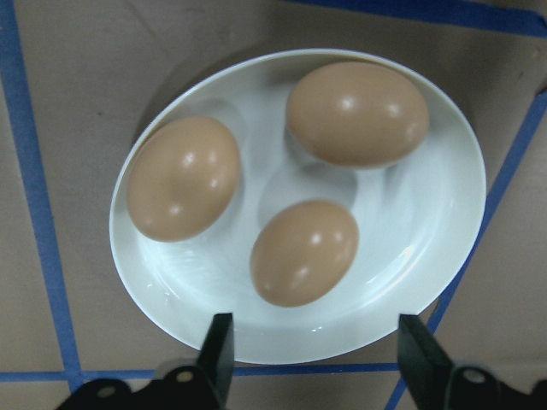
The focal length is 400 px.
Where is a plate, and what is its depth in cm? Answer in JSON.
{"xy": [416, 208], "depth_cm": 21.7}
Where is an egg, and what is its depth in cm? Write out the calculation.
Position in the image: (185, 171)
Opposite edges: (139, 231), (225, 126)
Apparent span = √((225 - 139)² + (231 - 126)²) = 136 px
Physical span ≈ 5.6 cm
Distance from the camera = focal length · physical span / apparent span = 400 · 5.6 / 136 = 16.5 cm
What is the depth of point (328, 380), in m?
0.299
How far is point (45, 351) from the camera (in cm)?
24.6
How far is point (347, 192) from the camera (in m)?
0.207
